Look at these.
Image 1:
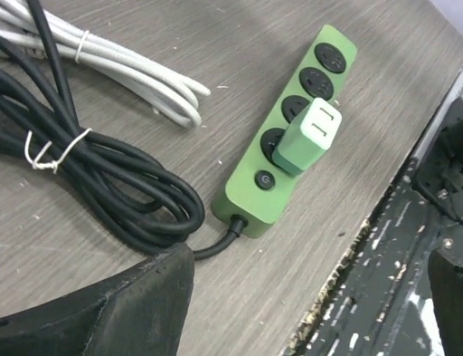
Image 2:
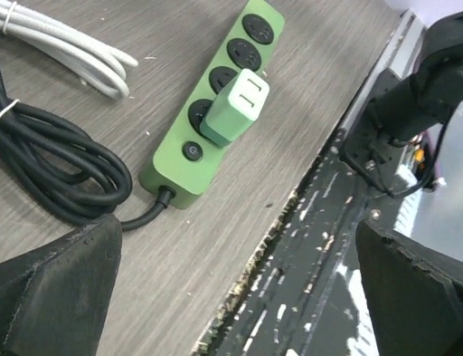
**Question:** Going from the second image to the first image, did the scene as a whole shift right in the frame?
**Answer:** yes

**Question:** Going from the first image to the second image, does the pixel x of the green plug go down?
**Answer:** yes

